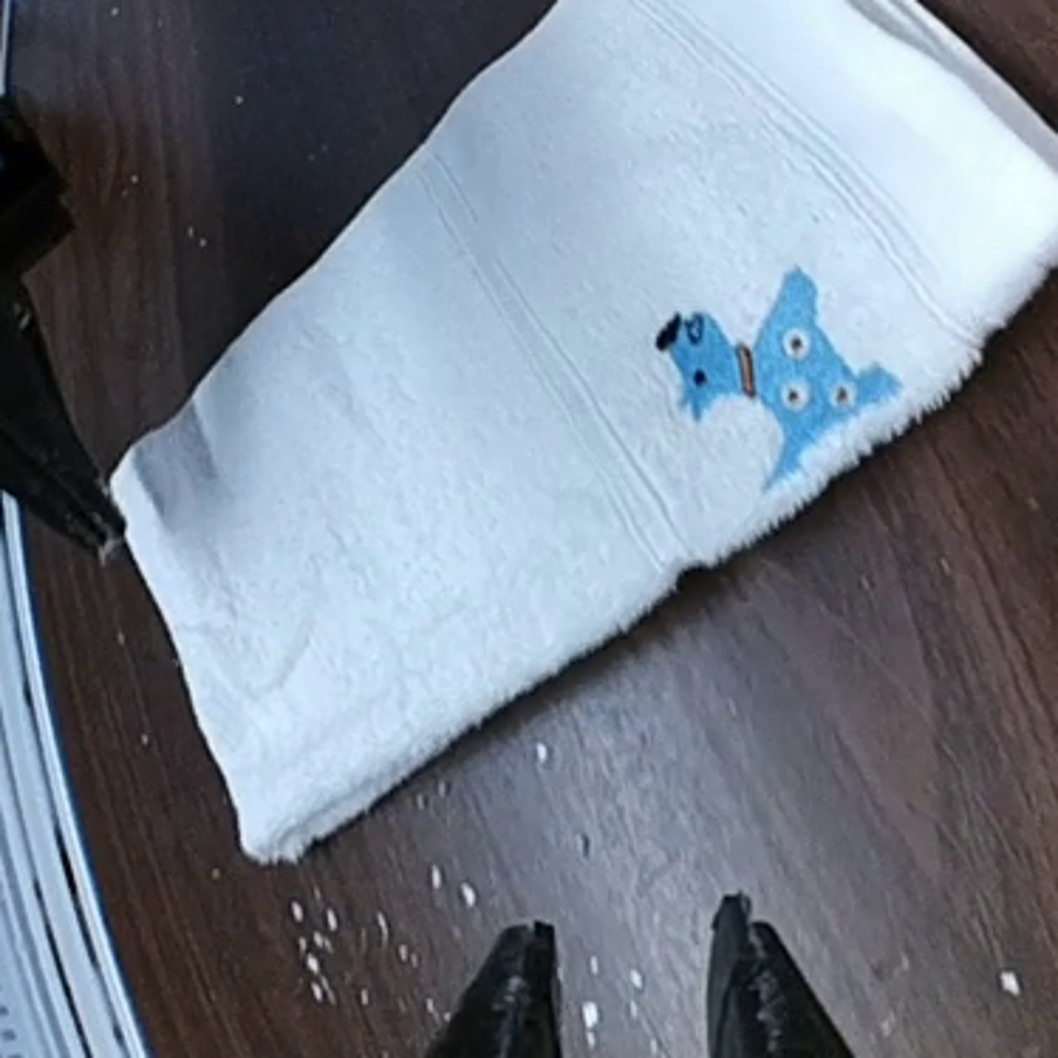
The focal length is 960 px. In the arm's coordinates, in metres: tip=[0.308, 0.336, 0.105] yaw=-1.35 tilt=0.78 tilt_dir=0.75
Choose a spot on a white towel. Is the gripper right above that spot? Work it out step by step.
White towel: at (722, 230)
Going straight down, the gripper lands at: (842, 836)
Gap right in the picture ≈ -0.015 m
Gap up in the picture ≈ 0.121 m
Picture right, in the arm's axes = (cos(yaw), sin(yaw)) = (cos(-1.35), sin(-1.35)) = (0.219, -0.976)
Picture up, in the arm's axes = (-sin(yaw), cos(yaw)) = (0.976, 0.219)
Move = gap right · picture right + gap up · picture up = -0.015 · (0.219, -0.976) + 0.121 · (0.976, 0.219) = (0.115, 0.041) m
New position = tip + move = (0.308, 0.336) + (0.115, 0.041) = (0.423, 0.377) m
Length of the move = √(0.115² + 0.041²) = 0.122 m
Lined up (within 0.02 m)? 0.122 ≥ 0.02, so no
